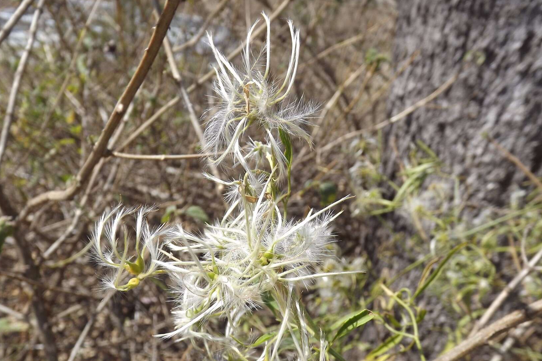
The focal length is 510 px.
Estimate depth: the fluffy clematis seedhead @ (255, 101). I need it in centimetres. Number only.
16.8
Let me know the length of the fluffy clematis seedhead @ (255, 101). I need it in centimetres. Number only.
5.0
